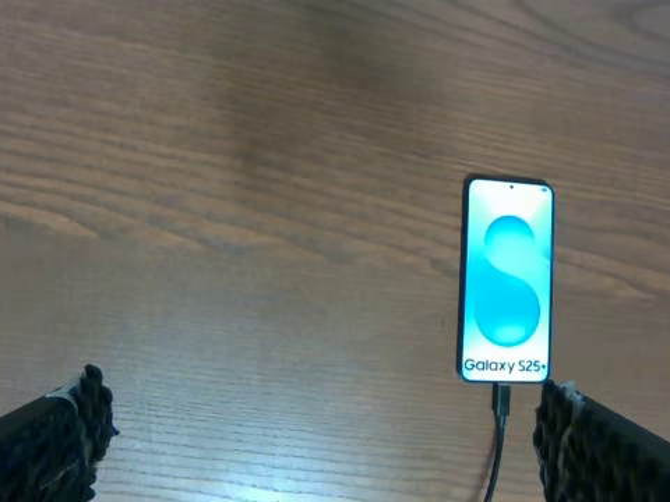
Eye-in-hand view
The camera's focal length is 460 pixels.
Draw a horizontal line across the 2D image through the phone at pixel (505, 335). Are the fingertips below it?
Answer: yes
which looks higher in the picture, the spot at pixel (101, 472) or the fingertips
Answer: the fingertips
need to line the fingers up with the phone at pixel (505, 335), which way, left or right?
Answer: right
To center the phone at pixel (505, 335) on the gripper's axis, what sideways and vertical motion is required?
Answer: 0.138 m to the right / 0.140 m down
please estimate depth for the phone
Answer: around 0.350 m
